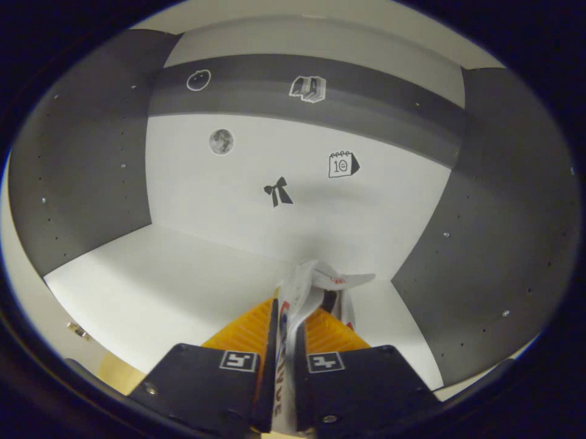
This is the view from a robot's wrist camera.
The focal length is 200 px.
Of the spot at pixel [367, 348] and the spot at pixel [439, 141], the one farther from the camera is the spot at pixel [439, 141].
Measured from the camera, the spot at pixel [191, 92] is 203mm away.
How much farther the spot at pixel [367, 294] is than the spot at pixel [337, 121] from the camera: 60mm.
The segment joining the spot at pixel [439, 141] and the spot at pixel [413, 239] has a length of 180mm.
In this image, the depth of the spot at pixel [344, 247] is roughly 301mm.
The photo places the spot at pixel [413, 239] at a depth of 274mm.
